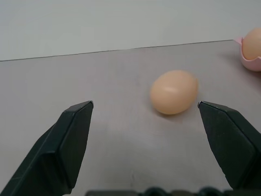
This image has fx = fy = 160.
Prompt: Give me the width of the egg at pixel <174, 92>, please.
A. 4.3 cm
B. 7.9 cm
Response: A. 4.3 cm

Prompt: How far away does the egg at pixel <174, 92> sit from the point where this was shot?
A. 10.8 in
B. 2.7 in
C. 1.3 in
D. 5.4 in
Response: D. 5.4 in

